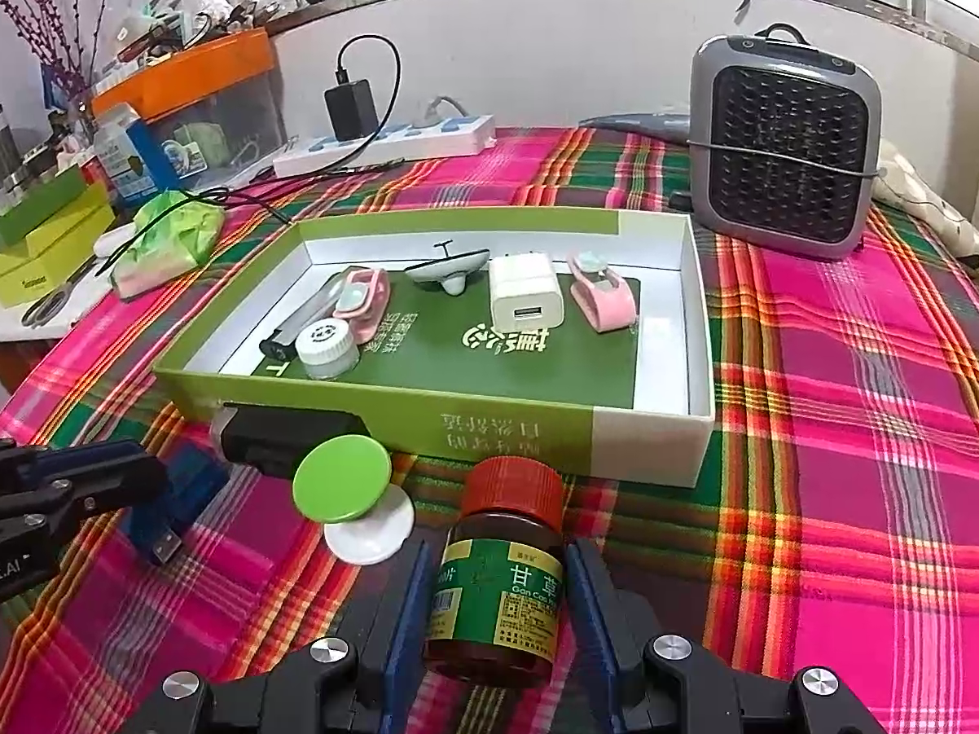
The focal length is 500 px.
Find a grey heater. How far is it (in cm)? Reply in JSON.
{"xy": [783, 118], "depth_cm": 20.2}
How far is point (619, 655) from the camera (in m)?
0.074
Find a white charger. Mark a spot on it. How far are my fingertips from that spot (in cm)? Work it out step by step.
Where the fingertips would meet: pixel (497, 566), depth ≈ 12.9 cm
White charger: pixel (526, 298), depth ≈ 21.8 cm
Ahead = object depth - fingertip depth = 21.8 - 12.9 = 8.9 cm
Right of the fingertips ≈ 1.4 cm
Down from the fingertips ≈ -9.4 cm
Total distance = √(ahead² + right² + down²) = √(8.9² + 1.4² + (-9.4)²) = 13.0 cm
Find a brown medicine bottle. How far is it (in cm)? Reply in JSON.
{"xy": [498, 588], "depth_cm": 10.7}
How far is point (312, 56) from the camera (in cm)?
57.3
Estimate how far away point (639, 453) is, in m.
0.157
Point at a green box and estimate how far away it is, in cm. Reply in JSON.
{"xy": [652, 441], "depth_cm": 15.1}
